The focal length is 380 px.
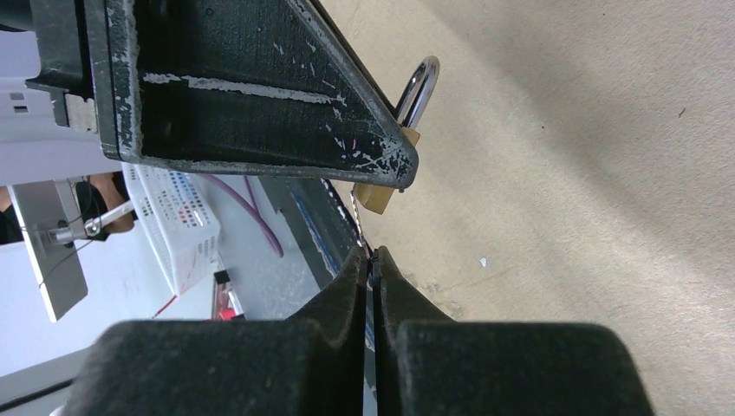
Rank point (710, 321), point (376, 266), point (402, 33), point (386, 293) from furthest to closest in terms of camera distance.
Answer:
1. point (402, 33)
2. point (710, 321)
3. point (376, 266)
4. point (386, 293)

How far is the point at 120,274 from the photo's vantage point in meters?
2.605

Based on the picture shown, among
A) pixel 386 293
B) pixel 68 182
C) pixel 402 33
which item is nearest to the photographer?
pixel 386 293

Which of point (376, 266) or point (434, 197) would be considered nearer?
point (376, 266)

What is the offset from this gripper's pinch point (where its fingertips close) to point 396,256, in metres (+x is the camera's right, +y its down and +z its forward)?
(0.019, 0.018, 0.146)

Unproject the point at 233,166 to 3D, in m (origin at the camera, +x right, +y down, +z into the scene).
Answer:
(-0.040, -0.013, 0.106)

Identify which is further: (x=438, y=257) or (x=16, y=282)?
(x=16, y=282)

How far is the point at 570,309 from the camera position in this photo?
7.26 inches

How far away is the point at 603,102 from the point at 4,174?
1150mm

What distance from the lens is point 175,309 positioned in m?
2.464

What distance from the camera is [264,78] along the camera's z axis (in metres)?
0.103

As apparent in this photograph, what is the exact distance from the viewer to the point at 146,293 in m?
2.563

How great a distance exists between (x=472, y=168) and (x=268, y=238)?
1.202ft

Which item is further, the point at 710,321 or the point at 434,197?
the point at 434,197

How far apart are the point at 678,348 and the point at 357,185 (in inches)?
5.68

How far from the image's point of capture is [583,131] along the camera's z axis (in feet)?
0.528

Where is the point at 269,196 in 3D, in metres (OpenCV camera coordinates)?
(-0.134, -0.023, 0.483)

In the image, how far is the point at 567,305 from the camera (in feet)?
0.609

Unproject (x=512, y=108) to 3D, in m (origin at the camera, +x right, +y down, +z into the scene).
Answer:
(0.068, -0.052, 0.186)

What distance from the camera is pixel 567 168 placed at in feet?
0.559

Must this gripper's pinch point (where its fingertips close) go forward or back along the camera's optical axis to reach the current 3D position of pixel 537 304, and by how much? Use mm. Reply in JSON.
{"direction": "forward", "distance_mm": 50}

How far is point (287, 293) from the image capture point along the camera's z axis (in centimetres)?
51.1

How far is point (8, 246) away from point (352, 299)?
3350mm

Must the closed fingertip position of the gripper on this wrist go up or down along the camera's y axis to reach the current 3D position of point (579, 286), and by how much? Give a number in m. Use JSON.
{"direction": "down", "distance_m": 0.019}

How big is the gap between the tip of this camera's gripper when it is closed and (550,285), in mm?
103

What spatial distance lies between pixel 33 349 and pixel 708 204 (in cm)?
311.0

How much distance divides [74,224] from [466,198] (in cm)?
121.5
